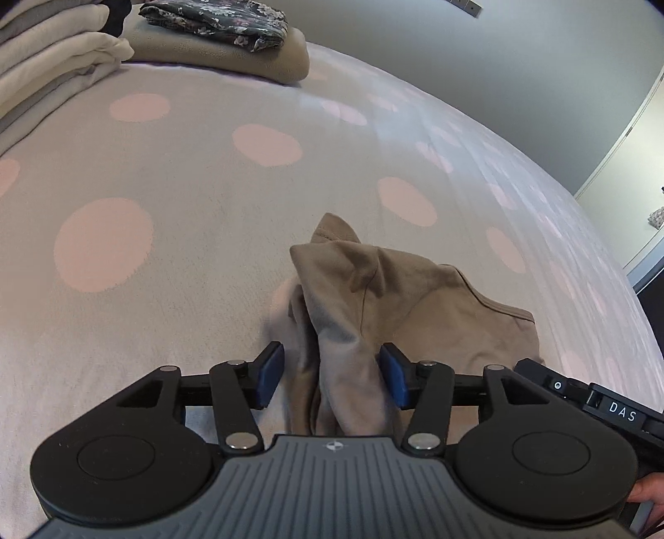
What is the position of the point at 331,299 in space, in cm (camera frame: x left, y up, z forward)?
(0.1, -0.9, 12.5)

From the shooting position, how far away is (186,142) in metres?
0.23

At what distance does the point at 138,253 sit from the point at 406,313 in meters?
0.16

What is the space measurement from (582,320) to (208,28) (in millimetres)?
687

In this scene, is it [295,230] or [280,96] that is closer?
[295,230]

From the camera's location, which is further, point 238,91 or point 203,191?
point 238,91

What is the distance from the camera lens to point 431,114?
0.65 metres

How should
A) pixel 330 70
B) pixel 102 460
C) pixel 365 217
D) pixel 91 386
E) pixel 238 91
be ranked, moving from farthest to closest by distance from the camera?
pixel 330 70 > pixel 238 91 > pixel 365 217 > pixel 91 386 > pixel 102 460

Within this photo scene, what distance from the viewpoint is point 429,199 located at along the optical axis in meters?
0.33

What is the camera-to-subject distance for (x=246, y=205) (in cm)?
21.5

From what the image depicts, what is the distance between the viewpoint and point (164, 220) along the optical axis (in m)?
0.18

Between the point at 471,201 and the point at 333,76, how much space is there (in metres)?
0.39

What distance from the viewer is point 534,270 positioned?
351mm

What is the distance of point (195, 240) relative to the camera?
0.18 meters

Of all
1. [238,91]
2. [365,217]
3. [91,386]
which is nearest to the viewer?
[91,386]

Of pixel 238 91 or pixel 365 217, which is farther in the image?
pixel 238 91

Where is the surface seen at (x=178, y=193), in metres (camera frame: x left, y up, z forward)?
(0.111, 0.060, 0.197)

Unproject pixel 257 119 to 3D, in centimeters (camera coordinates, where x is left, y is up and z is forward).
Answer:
(8.4, 17.3, 29.9)

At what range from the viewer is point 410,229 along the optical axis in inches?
10.95

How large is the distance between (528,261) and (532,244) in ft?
0.22

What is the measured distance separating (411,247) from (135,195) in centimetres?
22.4

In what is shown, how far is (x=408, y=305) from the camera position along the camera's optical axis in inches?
6.58

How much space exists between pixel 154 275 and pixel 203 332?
46 millimetres
